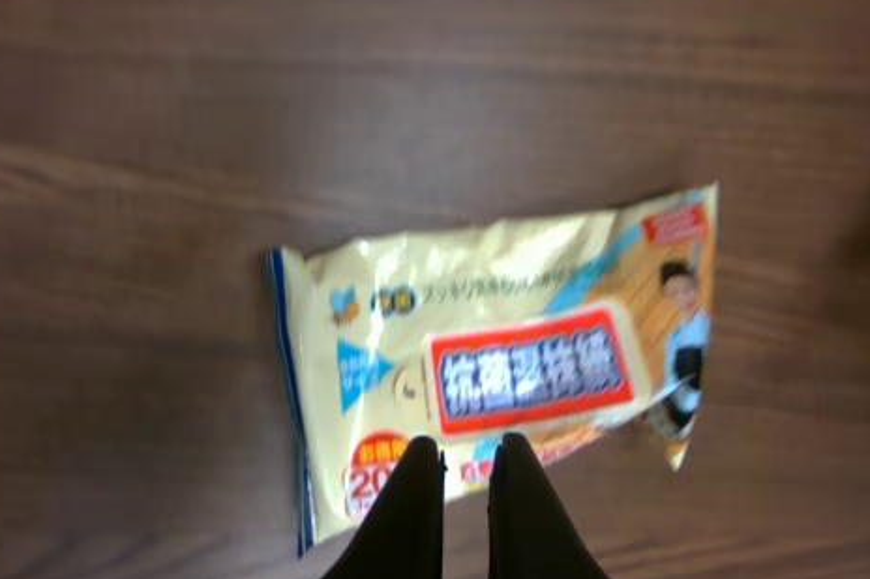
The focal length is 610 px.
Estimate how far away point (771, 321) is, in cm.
34.6
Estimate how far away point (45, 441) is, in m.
0.257
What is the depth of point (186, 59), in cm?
25.7
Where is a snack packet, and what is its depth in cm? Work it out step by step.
Pixel: (473, 334)
Edges: (290, 400), (708, 340)
Apparent size = √((708 − 290)² + (400 − 340)²) = 422 px
Physical size ≈ 19.5 cm
Depth = focal length × physical size ÷ apparent size = 610 × 19.5 ÷ 422 = 28.2 cm
